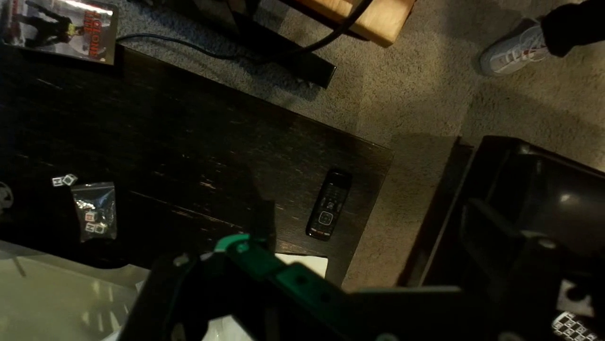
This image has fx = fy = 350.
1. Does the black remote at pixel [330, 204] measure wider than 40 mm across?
yep
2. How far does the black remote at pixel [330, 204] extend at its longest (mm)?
It's 161 mm long.
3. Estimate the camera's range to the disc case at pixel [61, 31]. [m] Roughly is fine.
Around 0.63 m.
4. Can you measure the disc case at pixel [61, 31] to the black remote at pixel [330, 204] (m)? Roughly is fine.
Straight line: 0.60 m.
